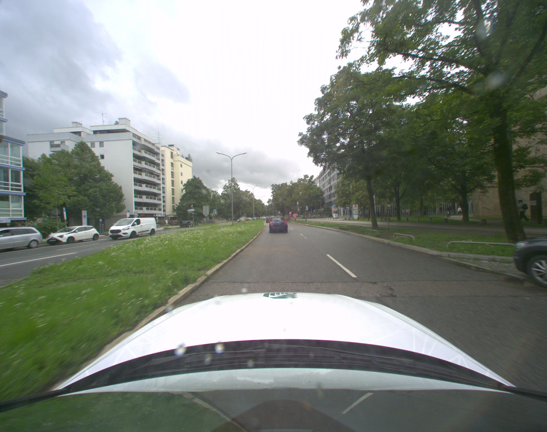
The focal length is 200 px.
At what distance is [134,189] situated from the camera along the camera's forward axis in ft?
161

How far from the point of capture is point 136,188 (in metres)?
48.4

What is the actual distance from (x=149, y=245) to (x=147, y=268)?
458cm

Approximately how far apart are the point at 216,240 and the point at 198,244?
1.67 meters

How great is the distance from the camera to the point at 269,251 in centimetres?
892

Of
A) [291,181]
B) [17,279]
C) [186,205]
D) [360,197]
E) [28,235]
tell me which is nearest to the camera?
[17,279]

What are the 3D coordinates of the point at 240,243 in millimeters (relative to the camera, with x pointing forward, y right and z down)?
(10031, -1828, 1393)

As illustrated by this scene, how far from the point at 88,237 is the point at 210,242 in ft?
54.9

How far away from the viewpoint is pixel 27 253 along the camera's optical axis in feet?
39.7

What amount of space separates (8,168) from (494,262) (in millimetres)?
38592

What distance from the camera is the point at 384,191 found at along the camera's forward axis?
24.4 meters

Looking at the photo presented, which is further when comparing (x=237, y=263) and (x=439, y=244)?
(x=439, y=244)

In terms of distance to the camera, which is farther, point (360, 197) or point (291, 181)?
point (291, 181)

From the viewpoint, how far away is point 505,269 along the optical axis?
5.21 metres

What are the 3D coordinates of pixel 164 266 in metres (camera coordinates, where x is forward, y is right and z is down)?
(5.54, -3.06, 1.38)

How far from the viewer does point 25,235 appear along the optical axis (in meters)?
14.4

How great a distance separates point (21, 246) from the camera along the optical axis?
1413 cm

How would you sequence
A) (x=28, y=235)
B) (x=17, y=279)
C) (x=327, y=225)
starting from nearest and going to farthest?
(x=17, y=279) < (x=28, y=235) < (x=327, y=225)

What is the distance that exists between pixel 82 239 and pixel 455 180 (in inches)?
1266

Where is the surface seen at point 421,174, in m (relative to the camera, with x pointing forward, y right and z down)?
(17.64, 12.39, -3.43)

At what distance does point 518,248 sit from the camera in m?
4.41

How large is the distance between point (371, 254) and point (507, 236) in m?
5.05

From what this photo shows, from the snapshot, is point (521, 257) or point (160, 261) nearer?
point (521, 257)
